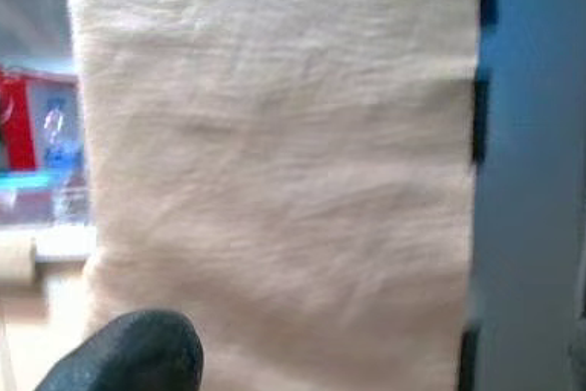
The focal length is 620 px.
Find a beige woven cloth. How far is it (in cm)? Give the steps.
Location: (275, 98)
Endpoints: (96, 213), (472, 197)
Apparent size = sqrt((472 - 96)^2 + (213 - 197)^2) = 376 px
Actual size: about 31.3 cm
Distance from the camera = focal length * actual size / apparent size = 620 * 31.3 / 376 = 51.6 cm
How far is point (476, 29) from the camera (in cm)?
48.1
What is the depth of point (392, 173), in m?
0.509
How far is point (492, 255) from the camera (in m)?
0.527
